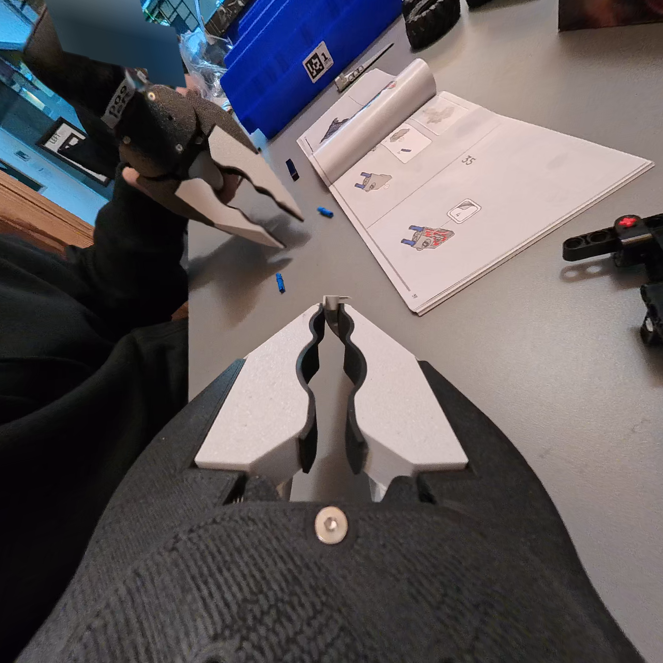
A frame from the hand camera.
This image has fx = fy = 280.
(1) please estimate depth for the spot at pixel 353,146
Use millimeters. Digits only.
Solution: 268
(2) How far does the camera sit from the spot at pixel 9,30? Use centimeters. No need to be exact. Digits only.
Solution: 364
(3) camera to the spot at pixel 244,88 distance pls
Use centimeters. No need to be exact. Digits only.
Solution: 42
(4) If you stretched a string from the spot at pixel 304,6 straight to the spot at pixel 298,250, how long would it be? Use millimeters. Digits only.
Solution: 365
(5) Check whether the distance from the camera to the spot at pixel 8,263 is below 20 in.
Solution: yes
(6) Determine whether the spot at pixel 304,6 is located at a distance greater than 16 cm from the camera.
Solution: yes
